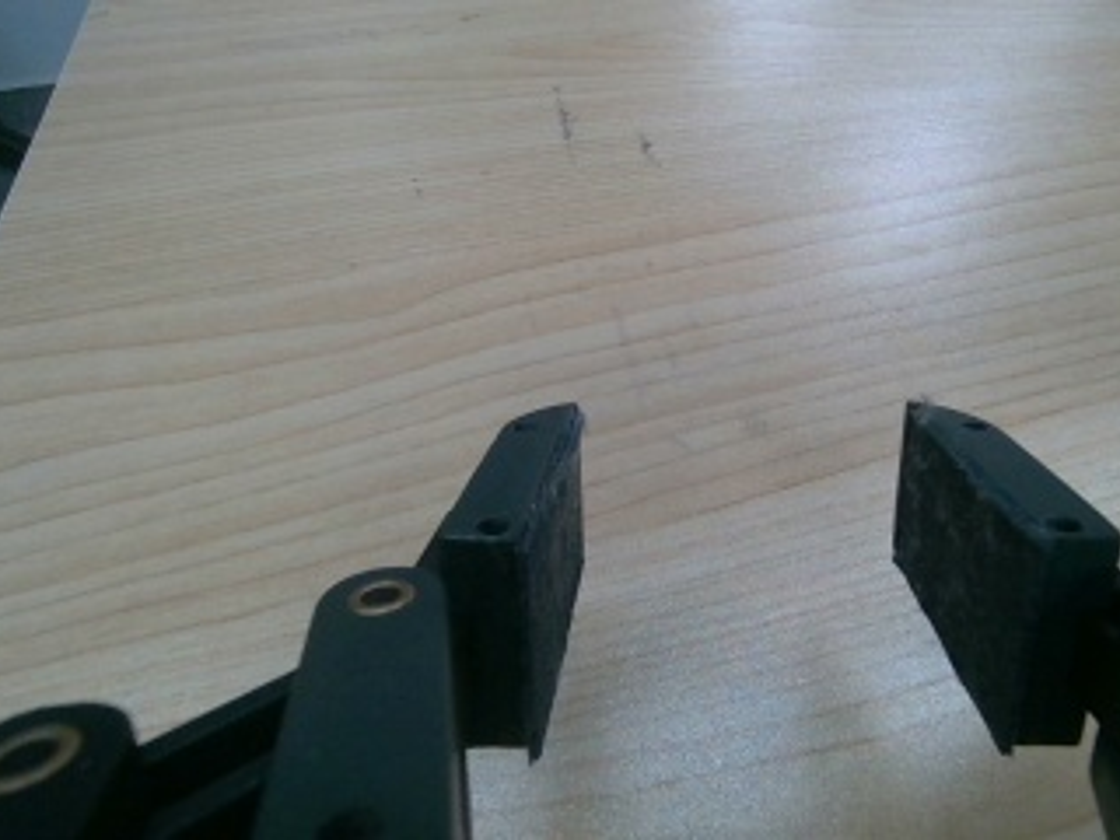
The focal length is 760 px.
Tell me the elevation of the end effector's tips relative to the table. 3.5cm
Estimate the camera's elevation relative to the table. 12.5cm
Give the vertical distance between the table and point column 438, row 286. 0.0cm
